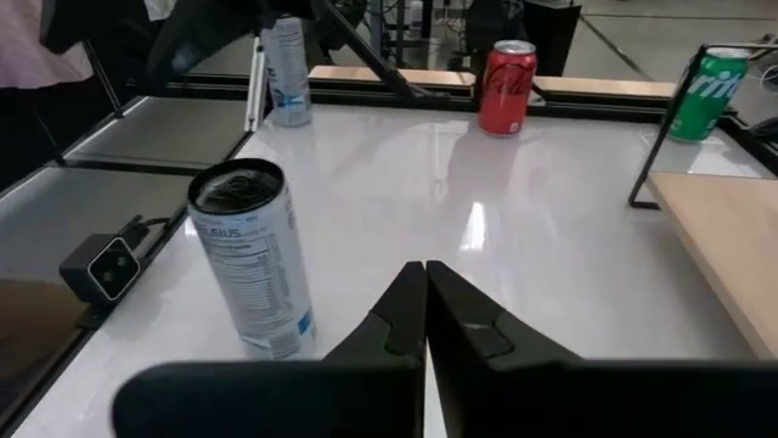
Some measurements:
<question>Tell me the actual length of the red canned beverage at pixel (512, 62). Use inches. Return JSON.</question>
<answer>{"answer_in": 5.0}</answer>
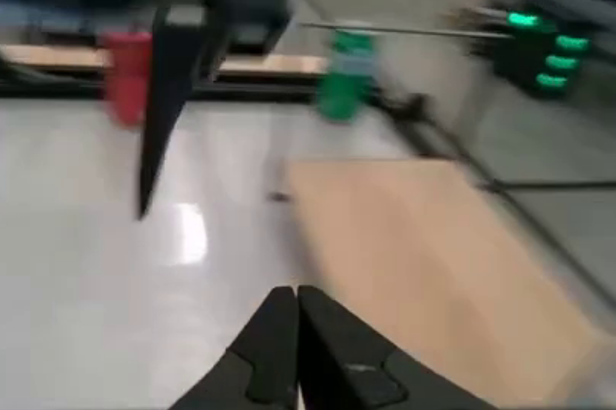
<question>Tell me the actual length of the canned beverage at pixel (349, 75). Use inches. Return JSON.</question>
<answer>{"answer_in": 4.7}</answer>
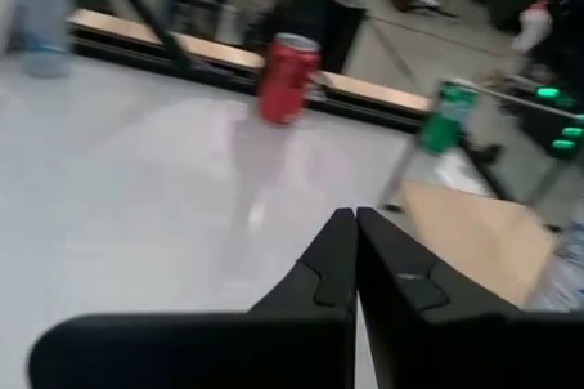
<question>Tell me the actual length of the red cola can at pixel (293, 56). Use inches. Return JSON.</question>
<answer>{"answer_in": 5.1}</answer>
